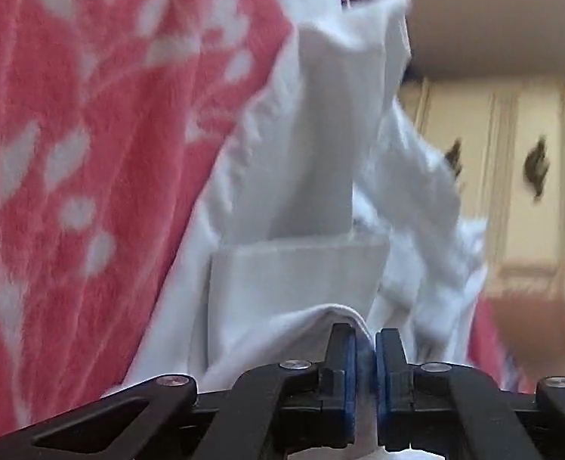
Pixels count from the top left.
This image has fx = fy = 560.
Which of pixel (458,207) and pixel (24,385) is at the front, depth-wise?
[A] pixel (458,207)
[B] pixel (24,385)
B
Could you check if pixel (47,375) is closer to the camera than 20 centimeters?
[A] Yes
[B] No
A
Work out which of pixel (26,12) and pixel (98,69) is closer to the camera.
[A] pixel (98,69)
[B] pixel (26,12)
B
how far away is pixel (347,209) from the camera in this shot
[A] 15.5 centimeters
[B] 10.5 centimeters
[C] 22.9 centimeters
C
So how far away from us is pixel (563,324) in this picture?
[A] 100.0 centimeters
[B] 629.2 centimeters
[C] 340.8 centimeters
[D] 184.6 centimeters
A
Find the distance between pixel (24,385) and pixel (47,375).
0.8 centimeters.
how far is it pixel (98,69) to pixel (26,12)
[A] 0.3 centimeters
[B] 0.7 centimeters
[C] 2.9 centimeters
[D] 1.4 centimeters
C
